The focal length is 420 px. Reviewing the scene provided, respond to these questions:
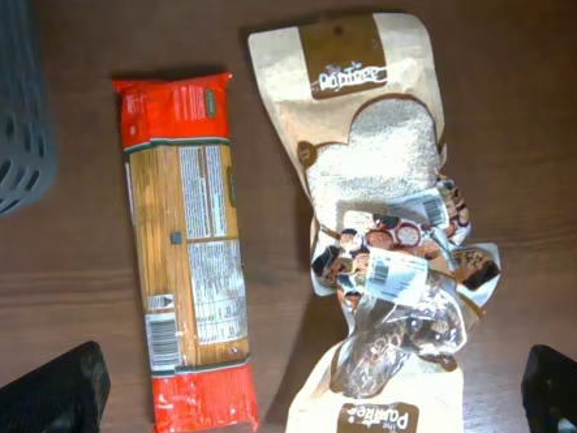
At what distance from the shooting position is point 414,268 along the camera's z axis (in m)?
0.34

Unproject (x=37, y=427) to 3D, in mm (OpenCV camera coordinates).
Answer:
(-43, 36, 76)

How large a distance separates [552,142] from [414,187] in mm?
167

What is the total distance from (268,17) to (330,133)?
129 millimetres

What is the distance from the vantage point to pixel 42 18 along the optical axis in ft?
1.24

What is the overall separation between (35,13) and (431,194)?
0.38 metres

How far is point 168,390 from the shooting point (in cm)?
33.7

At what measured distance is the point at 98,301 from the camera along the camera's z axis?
0.37m

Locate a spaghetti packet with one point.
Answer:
(188,251)

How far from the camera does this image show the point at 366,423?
0.36 m

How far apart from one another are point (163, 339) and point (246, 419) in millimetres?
93

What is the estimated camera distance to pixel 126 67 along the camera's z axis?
1.248 feet

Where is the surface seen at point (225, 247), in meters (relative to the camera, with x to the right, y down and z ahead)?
(-0.050, 0.025, 0.348)

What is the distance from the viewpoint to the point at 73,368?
0.09 m

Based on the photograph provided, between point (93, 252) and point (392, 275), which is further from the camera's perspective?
point (93, 252)

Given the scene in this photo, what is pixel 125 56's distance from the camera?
38.1cm

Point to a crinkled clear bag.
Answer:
[405,304]

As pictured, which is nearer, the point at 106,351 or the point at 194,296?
the point at 194,296

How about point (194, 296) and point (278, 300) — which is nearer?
point (194, 296)
